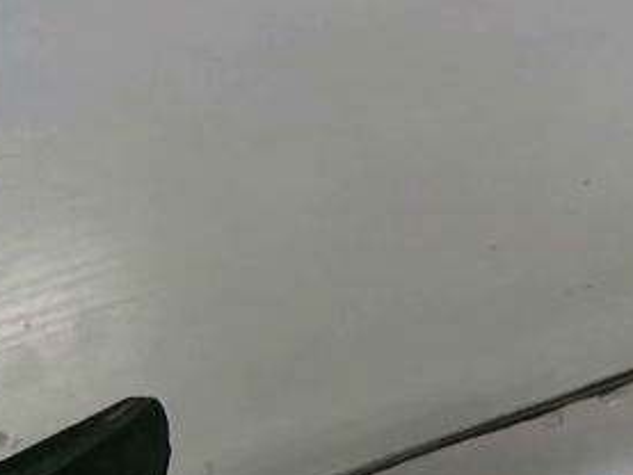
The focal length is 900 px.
Query: Distance of the spot at pixel (565, 412) from the lens, in centimeters? A rough figure will do.
Result: Close to 31 cm.
Query: Say the depth of the spot at pixel (51, 131). (in centimeters) A rough figure will do.
Result: The depth is 30 cm.
Query: How far from the camera would you say the spot at pixel (563, 192) is, in centimeters? A rough figure will do.
Result: Roughly 32 cm.
Query: How far does the spot at pixel (565, 412) sit from the spot at pixel (51, 131), in centimeters? A rough figure will do.
Result: I'd say 19 cm.
Query: What depth would a depth sensor at the camera report for the spot at pixel (417, 467), in centimeters? A rough figure will do.
Result: Around 29 cm.
